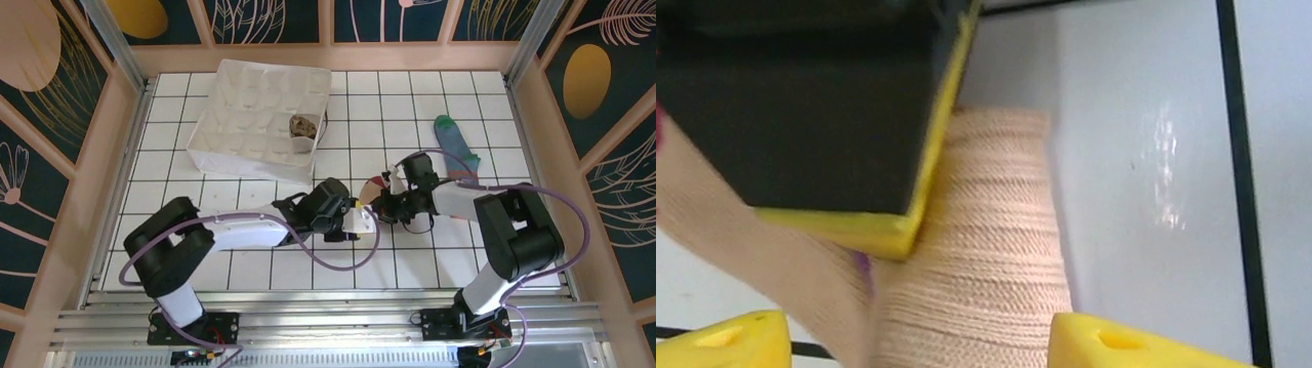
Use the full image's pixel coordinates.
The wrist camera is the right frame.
Along the tool's pointing axis, how far past the tip is the ribbed beige sock @ <976, 289>? [centimetres] 2.2 centimetres
Left or right of the gripper: the ribbed beige sock @ <976, 289>? right
